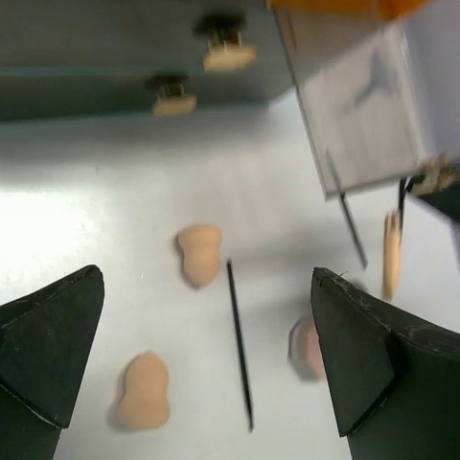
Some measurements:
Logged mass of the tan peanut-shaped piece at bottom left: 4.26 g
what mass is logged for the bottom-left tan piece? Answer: Its logged mass is 4.26 g.
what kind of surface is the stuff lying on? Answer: a smooth, whitish flat surface
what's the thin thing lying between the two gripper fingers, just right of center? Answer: a thin black stick
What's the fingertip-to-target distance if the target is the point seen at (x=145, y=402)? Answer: 17 centimeters.
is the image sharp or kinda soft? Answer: soft and a bit blurry
